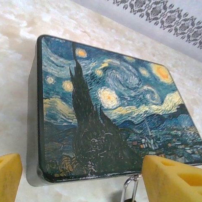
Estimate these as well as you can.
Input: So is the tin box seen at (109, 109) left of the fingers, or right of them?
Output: Right!
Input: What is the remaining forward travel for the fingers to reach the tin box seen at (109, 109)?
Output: 10.6 centimetres or so.
